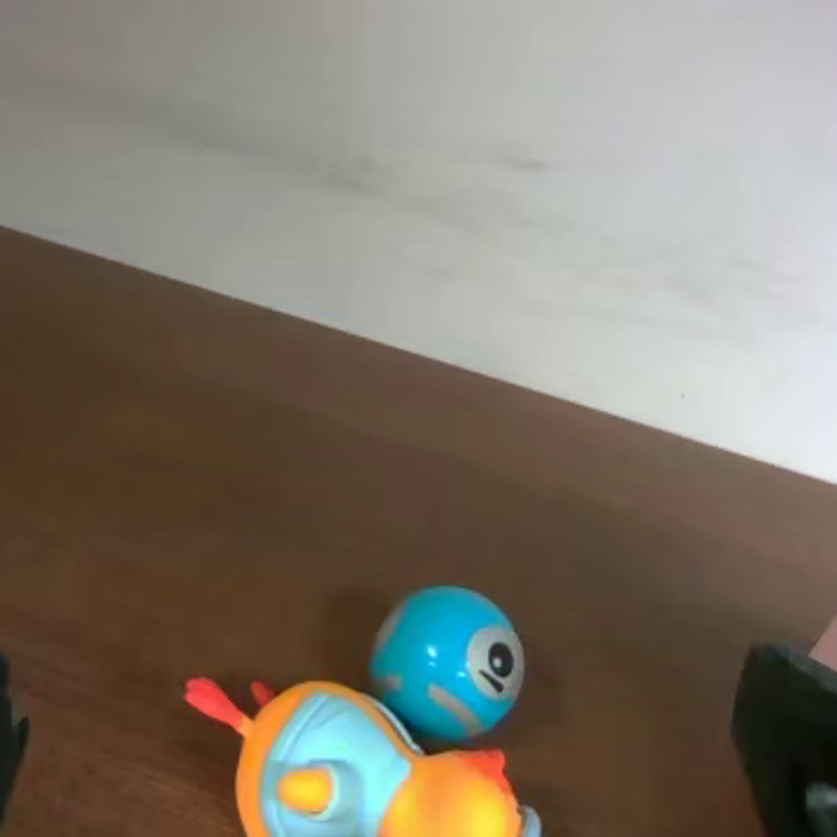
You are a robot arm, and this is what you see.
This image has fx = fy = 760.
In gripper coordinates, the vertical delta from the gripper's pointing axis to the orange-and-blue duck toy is 12.1 centimetres down.
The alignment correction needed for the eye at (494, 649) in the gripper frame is 4.0 centimetres to the right and 12.7 centimetres down.
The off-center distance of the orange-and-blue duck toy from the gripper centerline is 1.3 centimetres to the left.
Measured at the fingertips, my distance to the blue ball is 18.9 centimetres.
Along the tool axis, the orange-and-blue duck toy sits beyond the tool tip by 8.2 centimetres.
